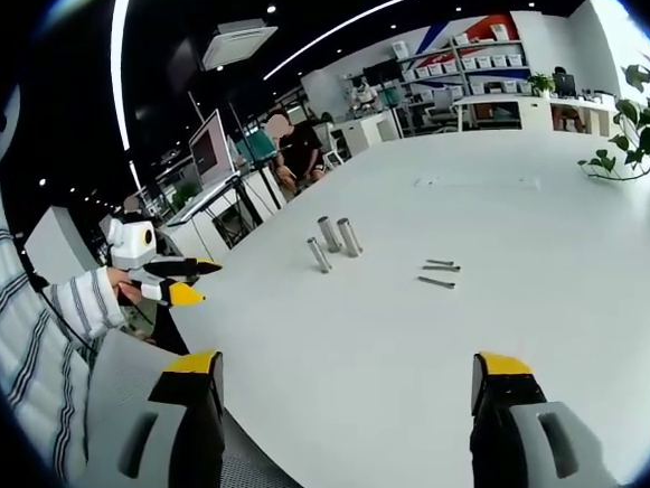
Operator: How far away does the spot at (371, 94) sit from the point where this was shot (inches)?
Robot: approx. 148.1 inches
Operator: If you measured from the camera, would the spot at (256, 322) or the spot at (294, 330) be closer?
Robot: the spot at (294, 330)
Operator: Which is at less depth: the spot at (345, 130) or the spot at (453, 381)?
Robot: the spot at (453, 381)
